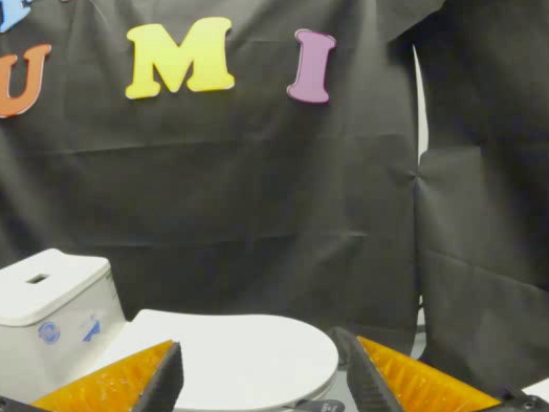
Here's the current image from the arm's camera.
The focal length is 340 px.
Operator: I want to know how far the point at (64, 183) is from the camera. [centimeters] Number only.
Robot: 111.4
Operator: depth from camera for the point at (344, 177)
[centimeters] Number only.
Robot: 119.1
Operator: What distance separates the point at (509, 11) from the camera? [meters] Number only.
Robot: 0.540
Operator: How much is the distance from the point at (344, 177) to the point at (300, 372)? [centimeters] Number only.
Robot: 83.7
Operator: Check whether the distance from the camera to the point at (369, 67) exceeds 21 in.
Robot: yes
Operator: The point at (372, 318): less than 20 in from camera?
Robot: no
